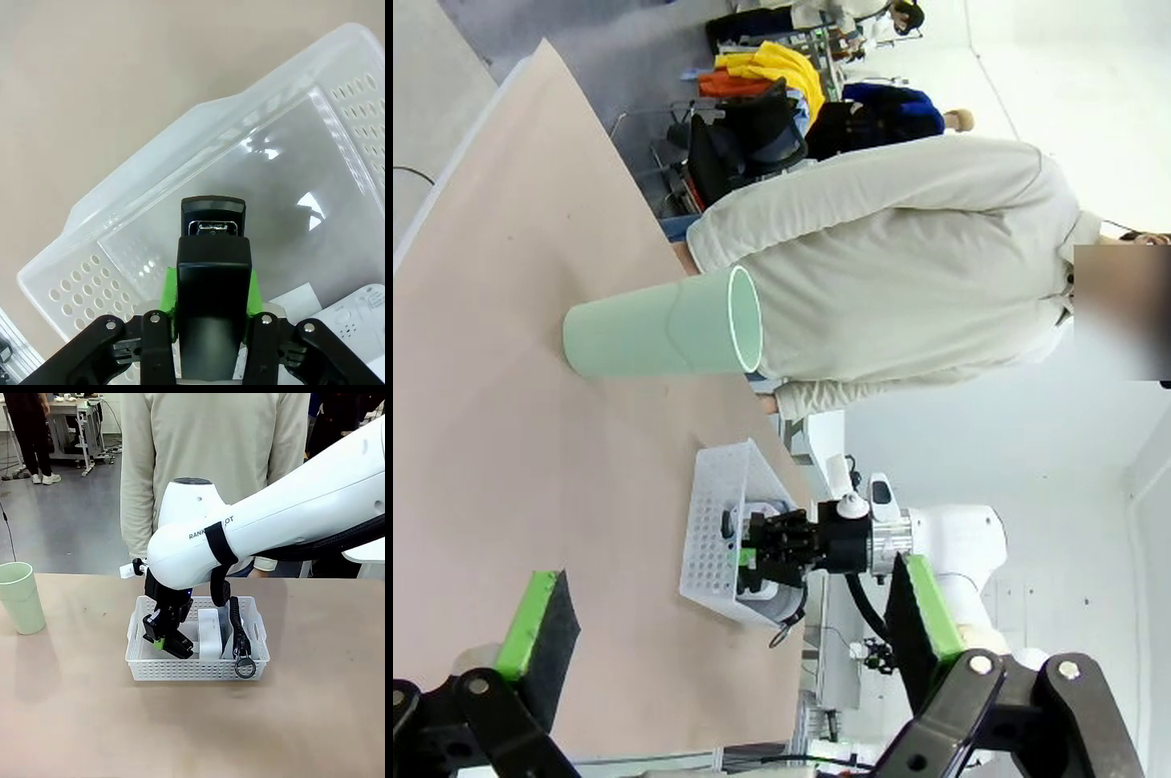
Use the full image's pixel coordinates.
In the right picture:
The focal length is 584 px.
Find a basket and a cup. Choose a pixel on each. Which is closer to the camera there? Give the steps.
Basket: at (712, 521), depth ~ 70.9 cm
Cup: at (653, 333), depth ~ 46.1 cm
Depths: 46.1 < 70.9
Closer to the camera: cup
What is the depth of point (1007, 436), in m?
2.863
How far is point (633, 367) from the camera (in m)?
0.493
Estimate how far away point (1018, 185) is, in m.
0.718
